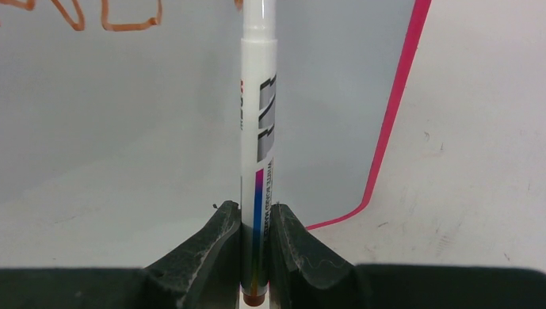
1. What depth does the camera see the marker at (258, 127) at? Round it. Reply in plain English.
Around 11 cm.
2. Please identify which of the spot at pixel (477, 137) and the spot at pixel (334, 262) is nearest the camera. Reply in plain English.
The spot at pixel (334, 262) is the nearer one.
3. dist the spot at pixel (428, 68) to the marker at (258, 127)? Round it. Reply in plain English.
~24 cm
4. Which one is closer to the lens, the spot at pixel (449, 163) or the spot at pixel (89, 34), in this image? Reply in plain English.
It's the spot at pixel (89, 34).
5. Report the depth value at the spot at pixel (528, 225). Round it. Reply in plain English.
Somewhere near 29 cm.
6. Estimate the camera's range to the spot at pixel (428, 68). Round it. Reply in plain English.
Estimated at 30 cm.
7. From this vantage point, how far off is the spot at pixel (402, 226)? Round it. Reply in plain English.
Approximately 28 cm.
